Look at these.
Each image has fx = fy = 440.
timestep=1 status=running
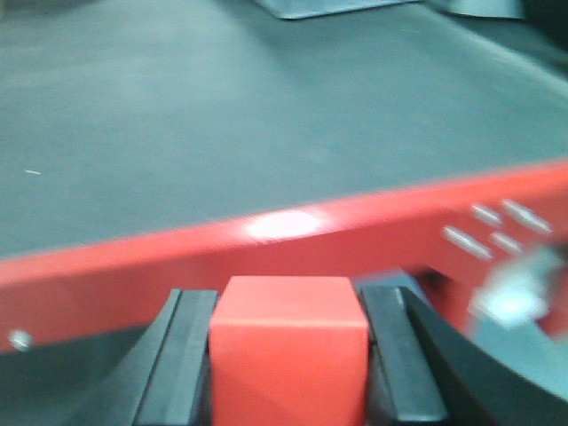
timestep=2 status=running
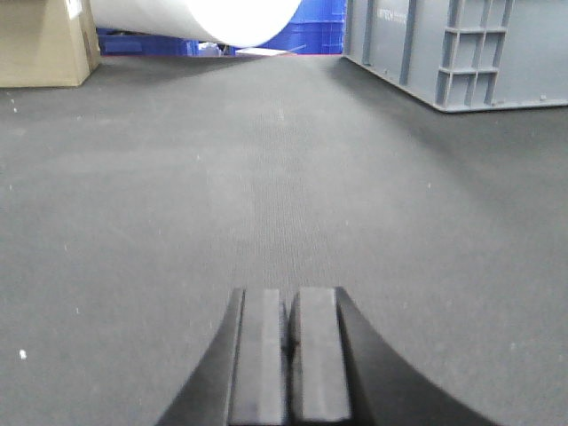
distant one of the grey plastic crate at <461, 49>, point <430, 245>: grey plastic crate at <461, 49>
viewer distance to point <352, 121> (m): 0.729
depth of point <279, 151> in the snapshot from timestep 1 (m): 0.545
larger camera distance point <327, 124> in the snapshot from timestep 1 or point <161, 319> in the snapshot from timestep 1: point <327, 124> in the snapshot from timestep 1
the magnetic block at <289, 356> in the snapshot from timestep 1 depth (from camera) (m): 0.093
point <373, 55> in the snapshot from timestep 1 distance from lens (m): 0.778
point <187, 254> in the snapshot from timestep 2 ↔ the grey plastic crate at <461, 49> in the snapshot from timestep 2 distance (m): 0.570
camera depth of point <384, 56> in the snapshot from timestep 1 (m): 0.773
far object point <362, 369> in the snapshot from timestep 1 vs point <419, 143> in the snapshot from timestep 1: point <419, 143> in the snapshot from timestep 1
